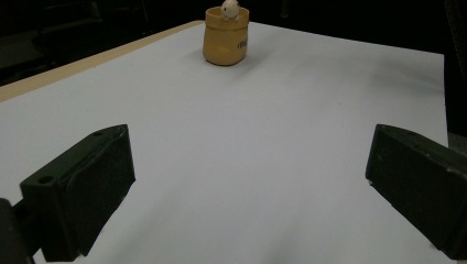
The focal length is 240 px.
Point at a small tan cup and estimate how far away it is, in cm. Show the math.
Position in the image: (225, 36)
Edges: (205, 31), (246, 34)
Span in the image = sqrt((246 - 205)^2 + (34 - 31)^2) = 41 px
True span ≈ 6.9 cm
Distance = focal length * true span / span in the image = 240 * 6.9 / 41 = 40.4 cm
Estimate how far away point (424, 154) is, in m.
0.07
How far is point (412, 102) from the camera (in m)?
0.33
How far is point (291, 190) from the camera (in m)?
0.21
